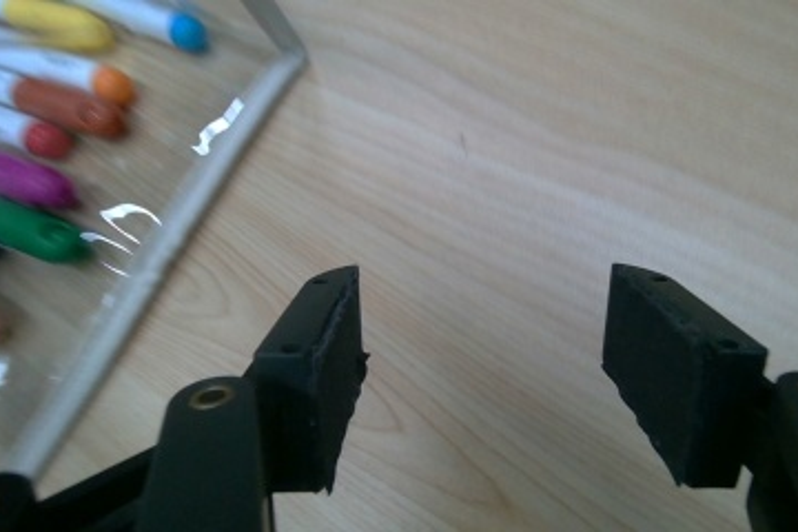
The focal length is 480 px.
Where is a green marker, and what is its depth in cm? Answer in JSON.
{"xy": [16, 227], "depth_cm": 17.2}
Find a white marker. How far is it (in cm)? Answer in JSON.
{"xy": [171, 27], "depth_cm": 20.2}
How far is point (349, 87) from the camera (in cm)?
20.1
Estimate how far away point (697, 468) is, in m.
0.07
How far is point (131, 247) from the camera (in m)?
0.19
